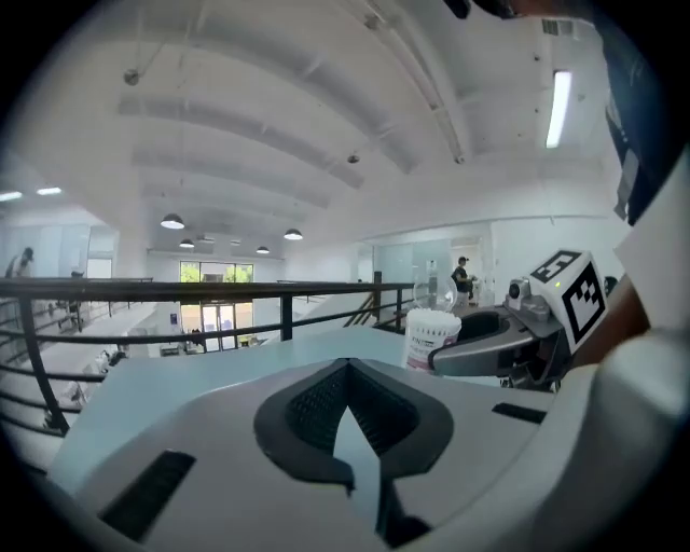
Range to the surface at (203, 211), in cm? Looks like 420.0 cm.
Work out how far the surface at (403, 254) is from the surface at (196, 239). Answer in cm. Straight line: 731.2 cm.
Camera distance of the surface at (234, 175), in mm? Approximately 3386 mm.
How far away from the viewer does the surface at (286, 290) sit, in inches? I'd estimate 34.5 in.
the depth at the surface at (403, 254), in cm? About 502.4 cm.
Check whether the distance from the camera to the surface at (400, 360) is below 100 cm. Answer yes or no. yes
